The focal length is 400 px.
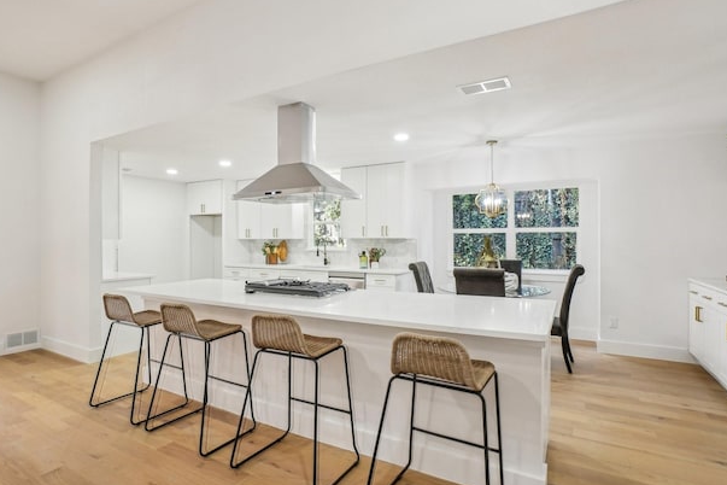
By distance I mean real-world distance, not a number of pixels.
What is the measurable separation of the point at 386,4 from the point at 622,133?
2919 mm

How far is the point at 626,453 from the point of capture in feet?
7.86

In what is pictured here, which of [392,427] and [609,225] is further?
[609,225]

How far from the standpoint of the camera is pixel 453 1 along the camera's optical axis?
2.19 meters

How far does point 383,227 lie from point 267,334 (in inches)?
137

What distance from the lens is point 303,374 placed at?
2672 mm

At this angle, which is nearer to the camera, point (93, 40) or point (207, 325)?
point (207, 325)

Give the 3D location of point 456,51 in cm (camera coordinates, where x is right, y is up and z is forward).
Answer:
(53, 108, 226)

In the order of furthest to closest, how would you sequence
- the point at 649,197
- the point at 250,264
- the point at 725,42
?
the point at 250,264 > the point at 649,197 > the point at 725,42

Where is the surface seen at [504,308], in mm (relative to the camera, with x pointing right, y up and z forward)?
(854, -398, 2406)

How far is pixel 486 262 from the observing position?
4142 millimetres

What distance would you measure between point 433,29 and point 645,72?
143cm

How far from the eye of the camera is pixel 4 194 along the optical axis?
460 cm

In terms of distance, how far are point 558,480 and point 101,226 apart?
4764 millimetres

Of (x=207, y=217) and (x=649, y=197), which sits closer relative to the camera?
(x=649, y=197)

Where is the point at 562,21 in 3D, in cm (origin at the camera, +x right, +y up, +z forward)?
(98, 109, 197)

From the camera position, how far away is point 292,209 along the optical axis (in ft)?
21.7

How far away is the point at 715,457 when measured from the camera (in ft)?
7.67

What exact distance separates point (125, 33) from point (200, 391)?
3.36 meters

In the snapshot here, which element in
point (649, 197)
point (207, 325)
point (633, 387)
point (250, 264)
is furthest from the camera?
point (250, 264)

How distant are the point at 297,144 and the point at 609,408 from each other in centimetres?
316

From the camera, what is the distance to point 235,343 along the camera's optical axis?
3.02 meters

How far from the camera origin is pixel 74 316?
4.46 m
